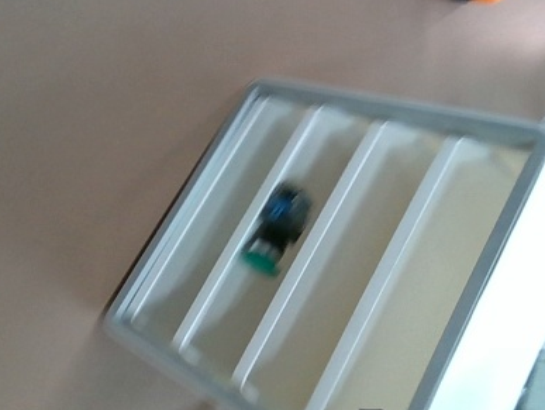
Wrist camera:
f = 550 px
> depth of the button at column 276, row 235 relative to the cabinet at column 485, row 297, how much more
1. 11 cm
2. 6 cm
1. 11 cm
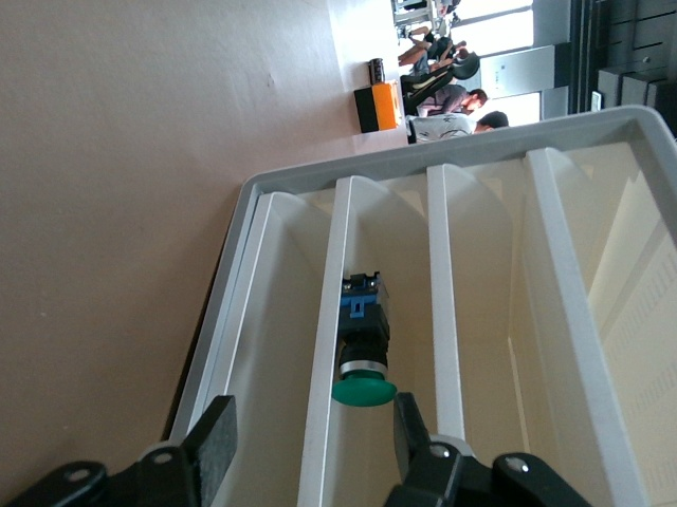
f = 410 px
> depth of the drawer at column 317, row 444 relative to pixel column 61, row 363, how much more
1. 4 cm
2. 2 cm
1. 4 cm
